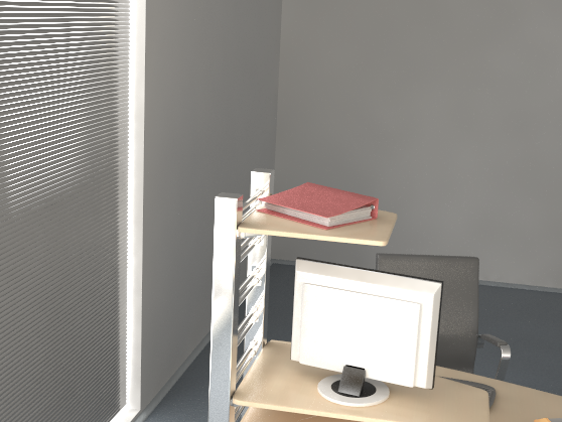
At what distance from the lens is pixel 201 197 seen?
5.46 meters

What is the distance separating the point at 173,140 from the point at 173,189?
28 cm

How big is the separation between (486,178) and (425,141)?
1.89 feet

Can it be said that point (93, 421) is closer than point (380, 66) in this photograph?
Yes

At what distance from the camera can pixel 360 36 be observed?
23.4ft

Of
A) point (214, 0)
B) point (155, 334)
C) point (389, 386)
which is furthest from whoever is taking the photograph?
point (214, 0)

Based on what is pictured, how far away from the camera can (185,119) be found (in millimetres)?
5008

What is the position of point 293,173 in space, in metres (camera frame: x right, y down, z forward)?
(0.11, -0.31, 7.47)

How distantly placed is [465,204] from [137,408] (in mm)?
3545

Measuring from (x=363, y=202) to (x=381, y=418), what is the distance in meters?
0.70

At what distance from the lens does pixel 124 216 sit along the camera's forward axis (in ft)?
14.5

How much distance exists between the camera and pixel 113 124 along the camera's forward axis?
13.7 feet

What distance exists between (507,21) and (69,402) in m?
4.56

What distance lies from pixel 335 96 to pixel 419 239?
1365 millimetres

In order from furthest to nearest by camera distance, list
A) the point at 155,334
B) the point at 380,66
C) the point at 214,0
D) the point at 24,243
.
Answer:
the point at 380,66 → the point at 214,0 → the point at 155,334 → the point at 24,243

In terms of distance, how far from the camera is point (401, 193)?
7.32 metres

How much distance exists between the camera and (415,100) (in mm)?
7130

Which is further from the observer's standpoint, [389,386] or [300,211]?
[389,386]

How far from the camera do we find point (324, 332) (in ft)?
10.0

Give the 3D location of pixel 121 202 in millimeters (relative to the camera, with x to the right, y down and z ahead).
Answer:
(-776, -39, 4365)

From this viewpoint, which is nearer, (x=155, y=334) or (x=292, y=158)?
(x=155, y=334)

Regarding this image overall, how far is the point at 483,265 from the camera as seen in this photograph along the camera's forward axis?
7.30m

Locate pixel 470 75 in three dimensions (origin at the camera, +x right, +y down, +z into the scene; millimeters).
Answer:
(1497, -1072, 7000)
